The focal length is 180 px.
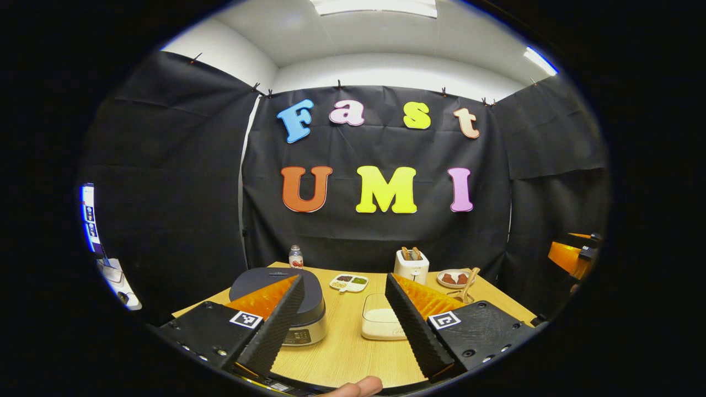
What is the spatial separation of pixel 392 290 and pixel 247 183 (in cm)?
112.8

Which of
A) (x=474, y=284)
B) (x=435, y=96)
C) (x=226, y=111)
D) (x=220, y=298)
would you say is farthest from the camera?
(x=435, y=96)

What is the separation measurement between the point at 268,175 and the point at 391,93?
1004 mm

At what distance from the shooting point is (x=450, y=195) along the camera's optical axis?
2.938 ft

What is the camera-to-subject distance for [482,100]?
2.884 feet

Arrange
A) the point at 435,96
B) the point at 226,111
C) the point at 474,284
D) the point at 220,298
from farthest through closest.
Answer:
the point at 435,96 → the point at 226,111 → the point at 474,284 → the point at 220,298

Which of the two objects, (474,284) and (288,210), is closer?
(474,284)

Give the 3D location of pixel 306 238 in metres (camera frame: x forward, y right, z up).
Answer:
(0.966, -0.266, -0.247)

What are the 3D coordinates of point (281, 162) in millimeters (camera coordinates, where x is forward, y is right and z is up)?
(1001, -441, 263)

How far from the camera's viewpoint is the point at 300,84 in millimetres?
1030

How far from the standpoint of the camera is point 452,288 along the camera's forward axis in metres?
0.568

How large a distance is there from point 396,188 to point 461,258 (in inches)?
23.92

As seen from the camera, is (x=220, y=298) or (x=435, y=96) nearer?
(x=220, y=298)

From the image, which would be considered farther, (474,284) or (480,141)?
(480,141)

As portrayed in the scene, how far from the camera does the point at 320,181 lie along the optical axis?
98.0 centimetres

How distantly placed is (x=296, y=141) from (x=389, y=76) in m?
0.885

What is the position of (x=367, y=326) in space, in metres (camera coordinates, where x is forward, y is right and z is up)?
(0.326, 0.037, -0.352)

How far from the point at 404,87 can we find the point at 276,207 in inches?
48.89

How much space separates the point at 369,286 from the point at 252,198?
877 millimetres

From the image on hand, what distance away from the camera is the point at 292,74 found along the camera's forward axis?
1.055 meters

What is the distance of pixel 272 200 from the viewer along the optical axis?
3.214 ft

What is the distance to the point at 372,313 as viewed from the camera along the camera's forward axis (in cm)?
41.8

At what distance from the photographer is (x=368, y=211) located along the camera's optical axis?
963mm
